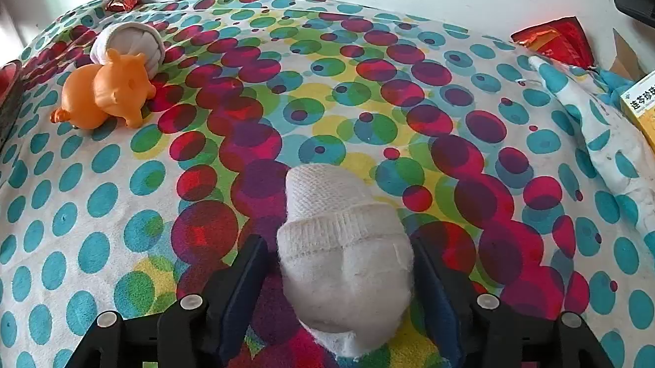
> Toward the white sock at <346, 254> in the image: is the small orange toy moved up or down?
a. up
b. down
b. down
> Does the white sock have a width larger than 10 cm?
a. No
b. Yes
a. No
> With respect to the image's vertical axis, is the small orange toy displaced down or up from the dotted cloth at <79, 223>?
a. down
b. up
b. up
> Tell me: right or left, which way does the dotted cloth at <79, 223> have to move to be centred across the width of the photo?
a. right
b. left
a. right
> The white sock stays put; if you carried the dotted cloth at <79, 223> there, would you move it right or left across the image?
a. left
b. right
b. right
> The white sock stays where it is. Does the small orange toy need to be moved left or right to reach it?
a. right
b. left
a. right
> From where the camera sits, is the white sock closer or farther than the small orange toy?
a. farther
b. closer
b. closer
